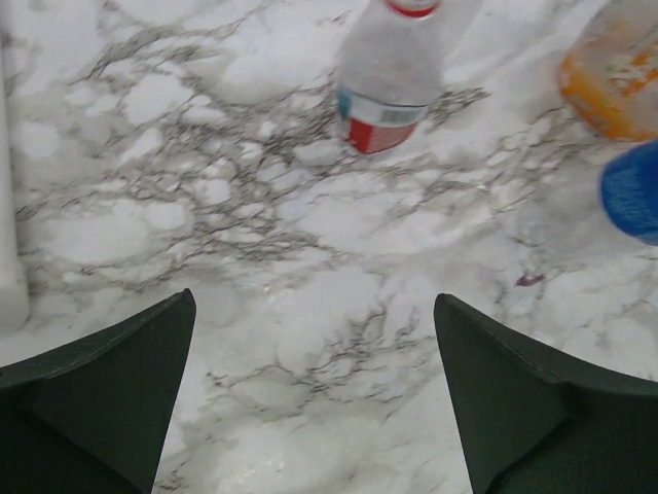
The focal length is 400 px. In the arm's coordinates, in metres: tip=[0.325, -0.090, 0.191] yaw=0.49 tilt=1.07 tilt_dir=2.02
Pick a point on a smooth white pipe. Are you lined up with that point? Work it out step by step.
Smooth white pipe: pixel (14, 303)
Spot straight below the gripper: (307, 317)
Gap right in the picture ≈ -0.211 m
Gap up in the picture ≈ 0.010 m
Picture right, in the arm's axes = (cos(yaw), sin(yaw)) = (cos(0.49), sin(0.49)) = (0.882, 0.471)
Picture up, in the arm's axes = (-sin(yaw), cos(yaw)) = (-0.471, 0.882)
Move = gap right × picture right + gap up × picture up = -0.211 × (0.882, 0.471) + 0.010 × (-0.471, 0.882) = (-0.191, -0.091) m
New position = tip + move = (0.325, -0.090) + (-0.191, -0.091) = (0.134, -0.181) m
Distance to move = √((-0.191)² + (-0.091)²) = 0.212 m
Lined up (within 0.02 m)? 0.212 ≥ 0.02, so no
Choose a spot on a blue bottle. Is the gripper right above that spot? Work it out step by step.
Blue bottle: pixel (629, 180)
Spot straight below the gripper: (307, 317)
Gap right in the picture ≈ 0.182 m
Gap up in the picture ≈ 0.074 m
Picture right, in the arm's axes = (cos(yaw), sin(yaw)) = (cos(0.49), sin(0.49)) = (0.882, 0.471)
Picture up, in the arm's axes = (-sin(yaw), cos(yaw)) = (-0.471, 0.882)
Move = gap right × picture right + gap up × picture up = 0.182 × (0.882, 0.471) + 0.074 × (-0.471, 0.882) = (0.126, 0.151) m
New position = tip + move = (0.325, -0.090) + (0.126, 0.151) = (0.451, 0.061) m
Distance to move = √(0.126² + 0.151²) = 0.197 m
Lined up (within 0.02 m)? 0.197 ≥ 0.02, so no
